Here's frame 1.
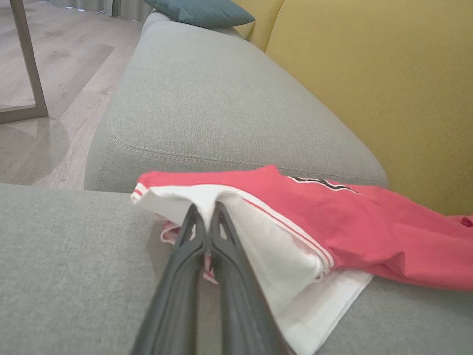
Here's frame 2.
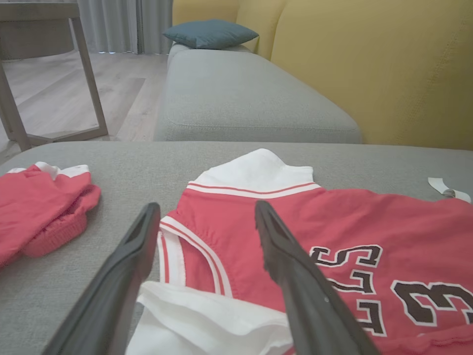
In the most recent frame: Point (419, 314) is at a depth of 0.200 m.
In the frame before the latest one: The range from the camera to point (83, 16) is 2.357 m.
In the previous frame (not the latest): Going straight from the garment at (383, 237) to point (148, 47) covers 0.746 m.
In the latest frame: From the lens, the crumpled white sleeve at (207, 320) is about 0.154 m away.
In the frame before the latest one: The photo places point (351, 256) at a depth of 0.191 m.
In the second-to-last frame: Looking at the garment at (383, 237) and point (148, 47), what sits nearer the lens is the garment at (383, 237).
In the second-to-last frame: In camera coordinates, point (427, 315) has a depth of 0.190 m.
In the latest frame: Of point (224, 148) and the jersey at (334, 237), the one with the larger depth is point (224, 148).
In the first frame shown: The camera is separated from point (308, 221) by 0.192 m.
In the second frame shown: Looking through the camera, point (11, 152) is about 0.954 m away.
